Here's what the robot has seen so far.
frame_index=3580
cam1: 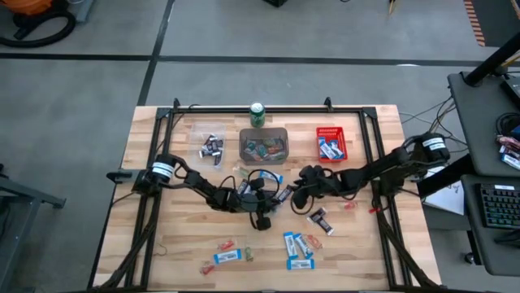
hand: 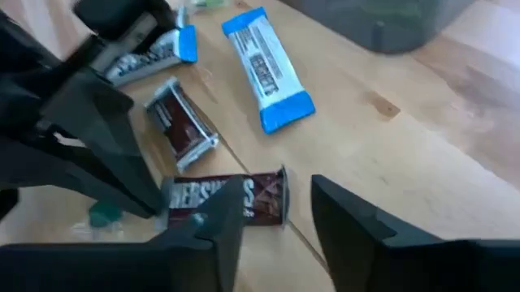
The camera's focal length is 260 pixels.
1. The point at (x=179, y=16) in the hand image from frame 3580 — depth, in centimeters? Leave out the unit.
22.0
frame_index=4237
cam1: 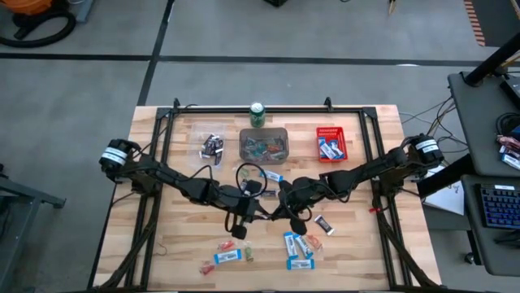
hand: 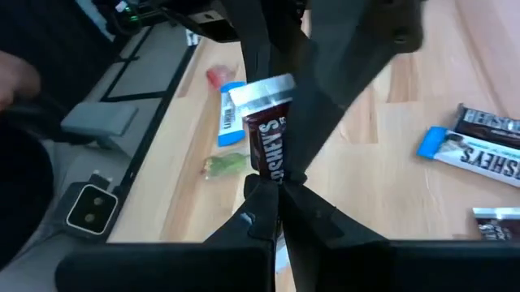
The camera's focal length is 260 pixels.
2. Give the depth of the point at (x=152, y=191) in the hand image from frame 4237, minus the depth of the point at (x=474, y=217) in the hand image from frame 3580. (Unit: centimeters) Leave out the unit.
18.6
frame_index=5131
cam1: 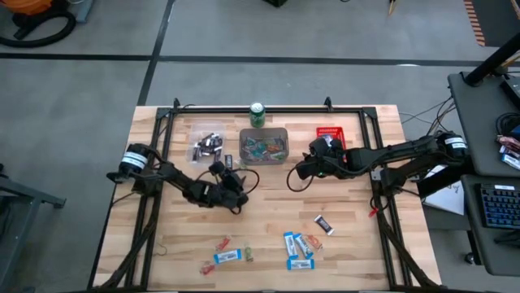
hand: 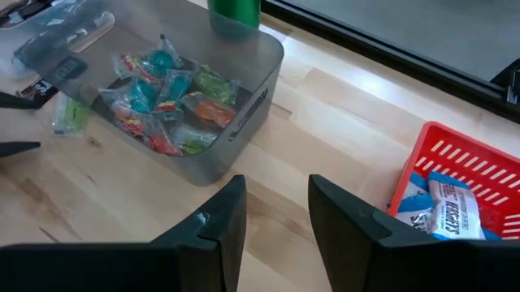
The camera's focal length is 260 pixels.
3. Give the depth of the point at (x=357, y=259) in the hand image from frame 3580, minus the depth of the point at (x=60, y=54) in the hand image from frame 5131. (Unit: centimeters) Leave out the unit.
-17.4
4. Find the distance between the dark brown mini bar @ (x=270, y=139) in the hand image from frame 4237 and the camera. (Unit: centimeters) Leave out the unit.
10.0
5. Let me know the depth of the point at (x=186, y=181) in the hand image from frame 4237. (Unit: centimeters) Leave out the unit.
29.4
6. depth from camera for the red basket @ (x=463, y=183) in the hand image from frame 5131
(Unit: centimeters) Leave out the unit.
22.8
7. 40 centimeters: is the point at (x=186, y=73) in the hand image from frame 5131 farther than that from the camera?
No
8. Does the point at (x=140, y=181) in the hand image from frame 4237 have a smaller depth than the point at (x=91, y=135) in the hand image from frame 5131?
No
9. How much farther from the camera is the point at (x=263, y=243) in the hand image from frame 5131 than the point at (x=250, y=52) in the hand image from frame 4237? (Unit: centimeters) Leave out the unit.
11.6
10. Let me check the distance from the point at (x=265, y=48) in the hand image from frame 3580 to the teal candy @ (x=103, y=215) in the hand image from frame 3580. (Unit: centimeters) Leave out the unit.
14.4
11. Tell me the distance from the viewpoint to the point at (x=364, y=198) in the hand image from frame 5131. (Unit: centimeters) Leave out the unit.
24.5
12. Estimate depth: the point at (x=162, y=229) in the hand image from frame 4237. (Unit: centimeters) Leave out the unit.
26.9
